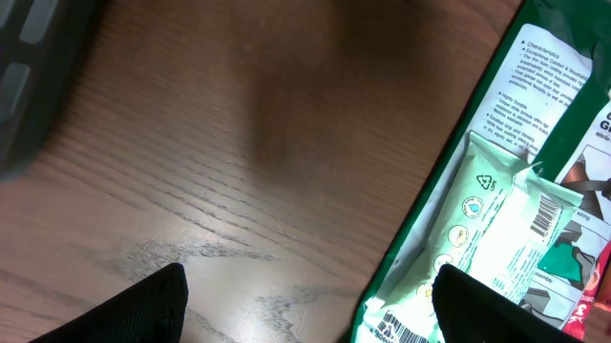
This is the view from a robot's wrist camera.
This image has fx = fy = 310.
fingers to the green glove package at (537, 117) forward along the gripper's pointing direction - 12 cm
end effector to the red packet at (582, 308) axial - 8 cm
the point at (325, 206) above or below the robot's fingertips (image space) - above
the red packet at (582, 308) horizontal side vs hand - right
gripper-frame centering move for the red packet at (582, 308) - right 19 cm, down 11 cm
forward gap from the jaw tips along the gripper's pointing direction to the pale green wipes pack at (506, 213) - 8 cm
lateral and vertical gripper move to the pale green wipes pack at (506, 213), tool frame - right 12 cm, down 3 cm
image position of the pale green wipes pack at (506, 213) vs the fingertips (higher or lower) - higher
